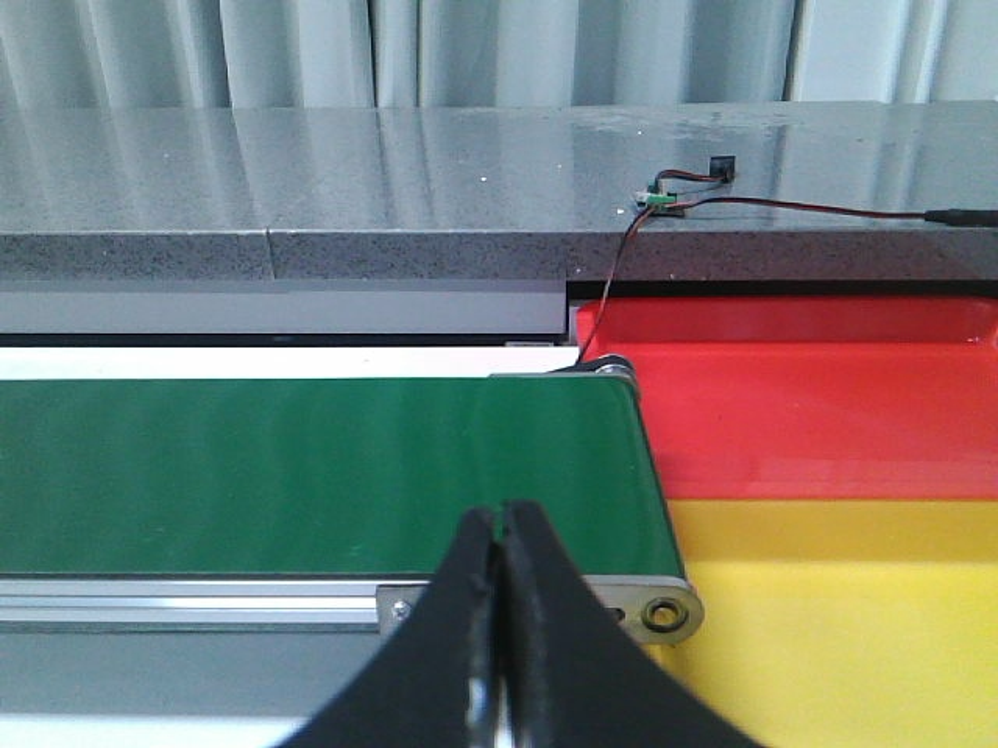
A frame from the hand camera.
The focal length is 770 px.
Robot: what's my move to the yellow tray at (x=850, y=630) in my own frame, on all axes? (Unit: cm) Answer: right by 14.9 centimeters, then down by 15.6 centimeters, then forward by 17.3 centimeters
